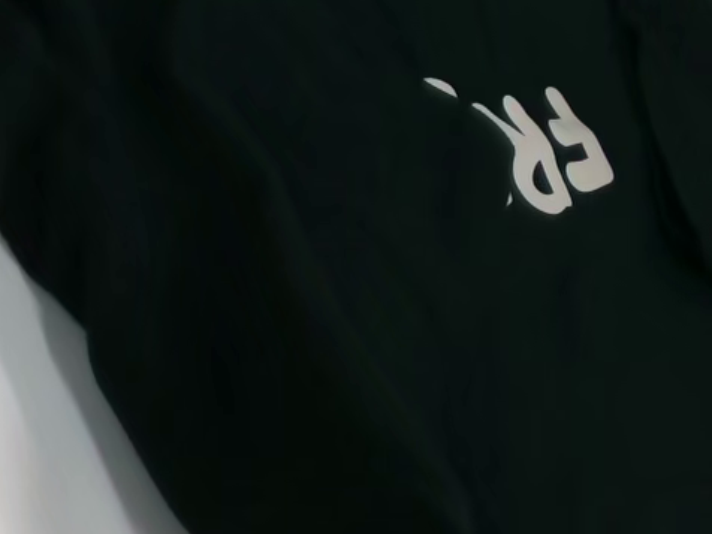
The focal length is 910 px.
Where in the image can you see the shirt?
(287, 259)

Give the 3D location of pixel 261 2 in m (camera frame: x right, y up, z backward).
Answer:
(-0.030, 0.084, -0.286)

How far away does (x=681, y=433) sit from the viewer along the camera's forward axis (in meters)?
0.34

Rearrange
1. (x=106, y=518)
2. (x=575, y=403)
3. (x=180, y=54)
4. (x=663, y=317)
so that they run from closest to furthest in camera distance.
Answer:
(x=106, y=518) < (x=180, y=54) < (x=575, y=403) < (x=663, y=317)

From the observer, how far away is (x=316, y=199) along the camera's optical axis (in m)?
0.26

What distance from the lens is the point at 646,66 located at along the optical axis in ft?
1.46

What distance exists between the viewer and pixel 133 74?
0.23 meters

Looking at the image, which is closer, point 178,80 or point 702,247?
point 178,80

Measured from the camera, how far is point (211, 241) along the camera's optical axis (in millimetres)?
210

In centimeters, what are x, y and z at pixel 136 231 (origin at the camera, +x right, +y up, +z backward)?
(-5.0, 0.8, -20.6)

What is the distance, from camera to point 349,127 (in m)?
0.29

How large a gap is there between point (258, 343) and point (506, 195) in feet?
0.49

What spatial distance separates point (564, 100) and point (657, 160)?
0.06 meters

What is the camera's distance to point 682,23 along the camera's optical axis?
47.5 cm

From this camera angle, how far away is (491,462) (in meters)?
0.27

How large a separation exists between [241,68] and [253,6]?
2.7 centimetres

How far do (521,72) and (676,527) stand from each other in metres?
0.18

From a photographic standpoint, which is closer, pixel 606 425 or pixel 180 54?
pixel 180 54
